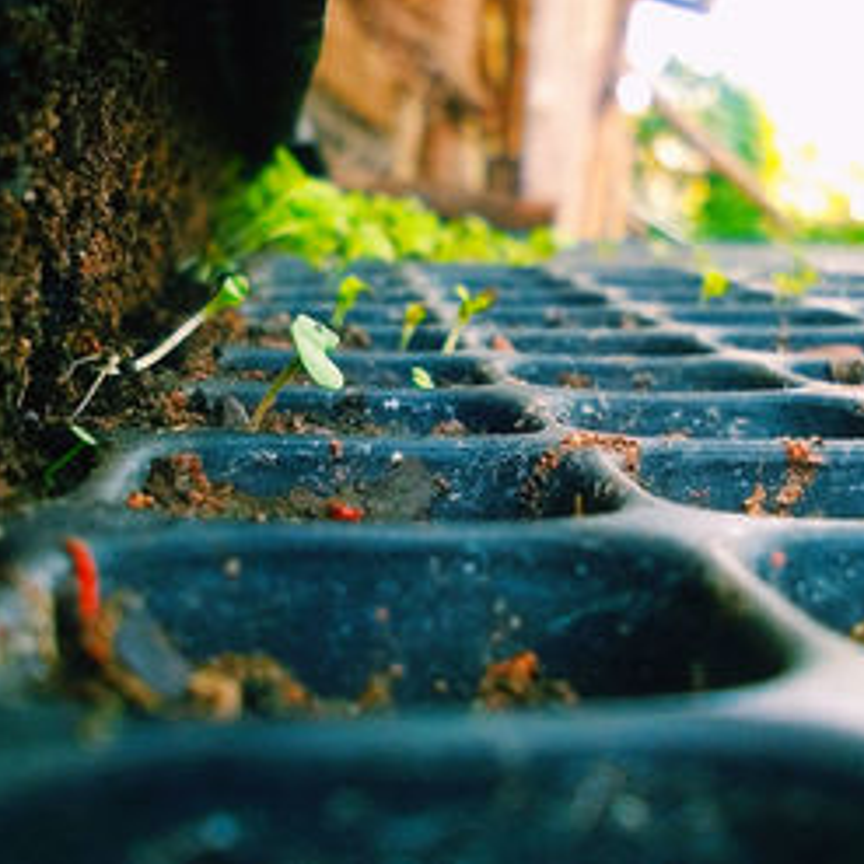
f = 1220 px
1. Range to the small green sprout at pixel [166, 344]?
129mm
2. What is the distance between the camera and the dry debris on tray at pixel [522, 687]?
75mm
